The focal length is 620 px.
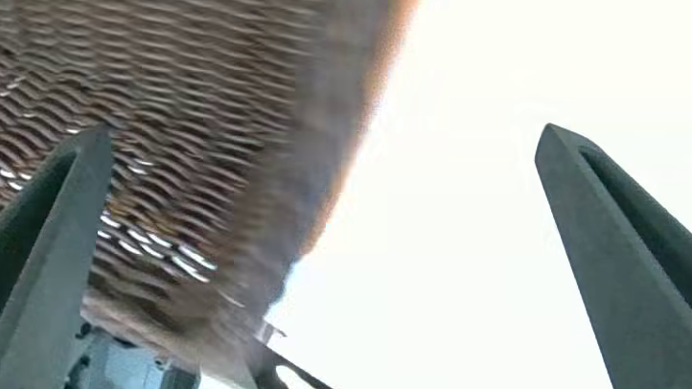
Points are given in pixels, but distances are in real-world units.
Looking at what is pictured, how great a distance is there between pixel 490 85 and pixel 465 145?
0.036m

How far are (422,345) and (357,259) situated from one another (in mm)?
74

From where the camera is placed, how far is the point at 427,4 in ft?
1.057

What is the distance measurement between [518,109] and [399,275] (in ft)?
0.420

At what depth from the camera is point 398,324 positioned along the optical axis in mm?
417

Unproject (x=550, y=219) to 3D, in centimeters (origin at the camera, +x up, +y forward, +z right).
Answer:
(-1.4, 36.3, 11.2)

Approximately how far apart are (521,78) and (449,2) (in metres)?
0.054

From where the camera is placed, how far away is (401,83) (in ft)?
1.130

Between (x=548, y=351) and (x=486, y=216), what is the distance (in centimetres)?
9.9

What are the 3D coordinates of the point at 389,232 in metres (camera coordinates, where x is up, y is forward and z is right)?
(-0.023, 0.388, 0.025)

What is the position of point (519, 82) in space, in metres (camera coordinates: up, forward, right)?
(0.058, 0.331, 0.088)

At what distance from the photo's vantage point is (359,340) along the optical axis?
431 mm

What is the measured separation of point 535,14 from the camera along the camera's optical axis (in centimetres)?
31.5

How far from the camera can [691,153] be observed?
33.0 cm

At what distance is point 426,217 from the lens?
0.377m

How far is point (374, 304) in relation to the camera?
0.415 metres

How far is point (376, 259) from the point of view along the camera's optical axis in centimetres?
39.8
